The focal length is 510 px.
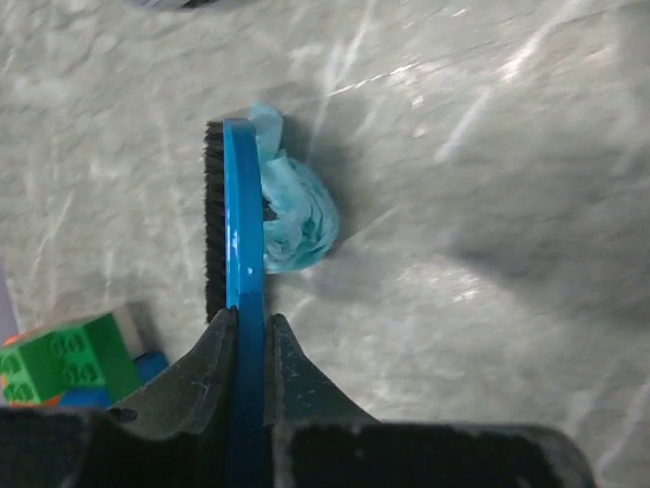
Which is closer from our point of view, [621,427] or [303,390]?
[303,390]

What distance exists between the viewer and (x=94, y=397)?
0.23 metres

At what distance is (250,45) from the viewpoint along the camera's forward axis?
0.614ft

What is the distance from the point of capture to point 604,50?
0.14m

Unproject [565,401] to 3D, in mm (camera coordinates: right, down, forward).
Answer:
(76, 50, 166)

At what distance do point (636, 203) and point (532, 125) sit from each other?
0.111 feet

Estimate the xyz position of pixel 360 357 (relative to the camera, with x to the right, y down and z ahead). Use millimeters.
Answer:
(14, 45, 202)

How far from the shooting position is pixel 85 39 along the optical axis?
0.755 feet

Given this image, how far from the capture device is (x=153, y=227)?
9.56 inches

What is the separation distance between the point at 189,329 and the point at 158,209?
2.44 inches

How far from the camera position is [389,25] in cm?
16.0

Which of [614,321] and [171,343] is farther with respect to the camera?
[171,343]

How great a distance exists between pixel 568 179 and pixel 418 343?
75 millimetres

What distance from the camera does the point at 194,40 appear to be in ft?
0.65

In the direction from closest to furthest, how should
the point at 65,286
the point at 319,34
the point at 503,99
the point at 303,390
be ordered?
the point at 303,390, the point at 503,99, the point at 319,34, the point at 65,286

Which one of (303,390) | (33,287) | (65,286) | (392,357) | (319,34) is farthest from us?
(33,287)

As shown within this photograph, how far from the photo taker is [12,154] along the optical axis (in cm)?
29.0

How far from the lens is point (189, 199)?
22.6 centimetres

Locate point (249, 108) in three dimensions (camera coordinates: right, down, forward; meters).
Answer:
(-0.029, -0.052, 0.195)

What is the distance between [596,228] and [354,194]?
0.245 ft

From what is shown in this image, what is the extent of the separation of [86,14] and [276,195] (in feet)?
0.45

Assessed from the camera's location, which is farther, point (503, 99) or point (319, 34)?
point (319, 34)

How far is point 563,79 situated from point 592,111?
0.037ft
